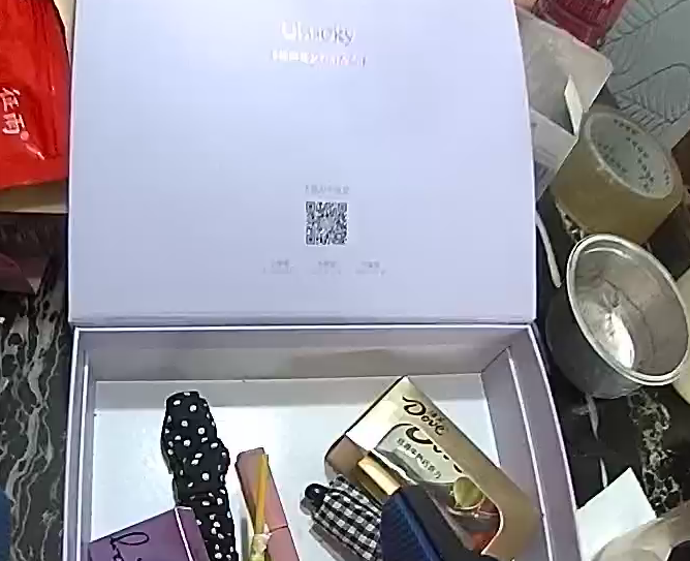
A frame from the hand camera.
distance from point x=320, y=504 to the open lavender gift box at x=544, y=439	11 cm
